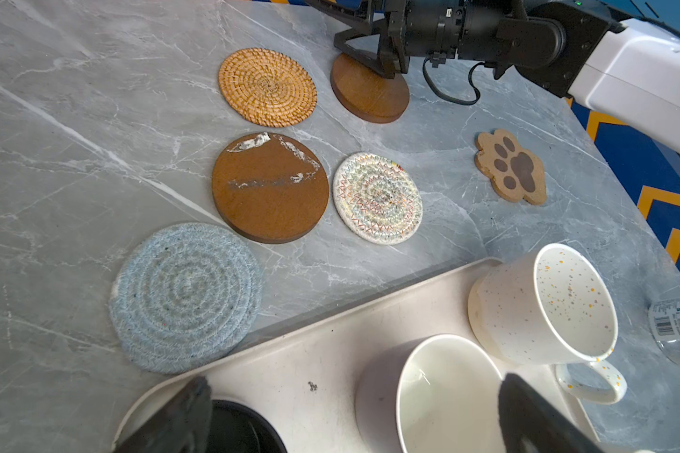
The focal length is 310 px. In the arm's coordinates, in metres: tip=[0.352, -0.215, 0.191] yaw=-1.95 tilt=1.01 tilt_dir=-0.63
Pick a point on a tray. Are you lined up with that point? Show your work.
Tray: at (291, 378)
Where the gripper would land if it went straight down: (270, 398)
Offset right in the picture ~ 0.015 m
Offset up in the picture ~ 0.012 m
Picture right, in the arm's axes = (cos(yaw), sin(yaw)) = (cos(-1.95), sin(-1.95)) = (-0.370, -0.929)
Picture up, in the arm's axes = (-sin(yaw), cos(yaw)) = (0.929, -0.370)
Move = offset right * picture right + offset up * picture up = 0.015 * (-0.370, -0.929) + 0.012 * (0.929, -0.370) = (0.006, -0.018) m
Goal = tip + move = (0.352, -0.215) + (0.006, -0.018) = (0.358, -0.233) m
Distance to move = sqrt(0.006**2 + (-0.018)**2) = 0.019 m
Lined up (within 0.02 m)? 0.019 < 0.02, so yes
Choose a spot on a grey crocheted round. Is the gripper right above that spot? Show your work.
Grey crocheted round: at (185, 298)
Where the gripper would land if it went straight down: (270, 398)
Offset right in the picture ~ -0.072 m
Offset up in the picture ~ 0.064 m
Picture right, in the arm's axes = (cos(yaw), sin(yaw)) = (cos(-1.95), sin(-1.95)) = (-0.370, -0.929)
Picture up, in the arm's axes = (-sin(yaw), cos(yaw)) = (0.929, -0.370)
Move = offset right * picture right + offset up * picture up = -0.072 * (-0.370, -0.929) + 0.064 * (0.929, -0.370) = (0.086, 0.043) m
Goal = tip + move = (0.352, -0.215) + (0.086, 0.043) = (0.438, -0.172) m
Distance to move = sqrt(0.086**2 + 0.043**2) = 0.096 m
Lined up (within 0.02 m)? 0.096 >= 0.02, so no
